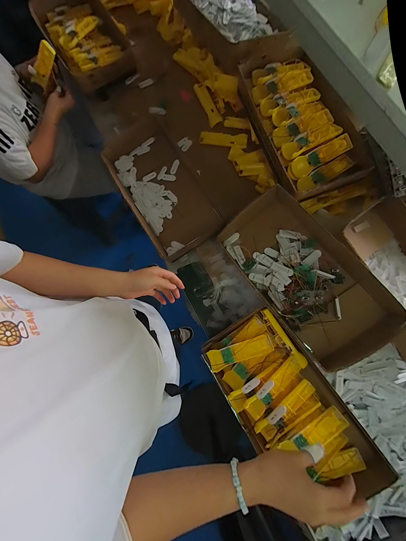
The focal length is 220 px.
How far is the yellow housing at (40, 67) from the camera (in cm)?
70.6
